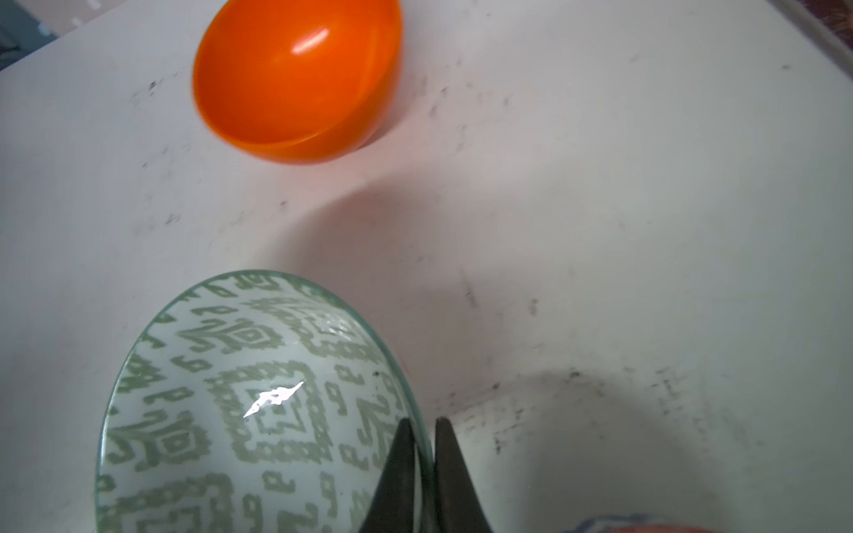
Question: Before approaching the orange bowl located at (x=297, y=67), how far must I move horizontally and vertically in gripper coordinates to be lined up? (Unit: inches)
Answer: Left 3.1 in, up 4.2 in.

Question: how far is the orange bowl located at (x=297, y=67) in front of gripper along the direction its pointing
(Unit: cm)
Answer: Approx. 14.9 cm.

